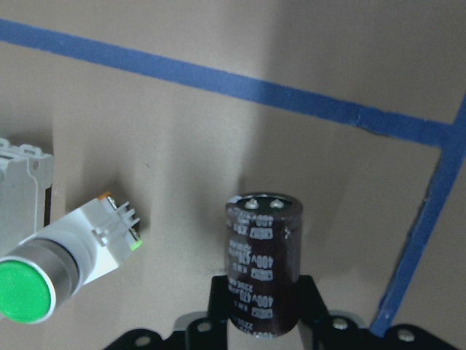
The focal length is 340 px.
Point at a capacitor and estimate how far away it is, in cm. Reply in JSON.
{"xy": [263, 220], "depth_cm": 12.2}
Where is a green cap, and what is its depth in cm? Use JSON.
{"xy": [25, 293], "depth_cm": 12.0}
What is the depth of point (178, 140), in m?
0.159
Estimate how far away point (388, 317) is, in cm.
16.6
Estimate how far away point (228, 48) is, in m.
0.145
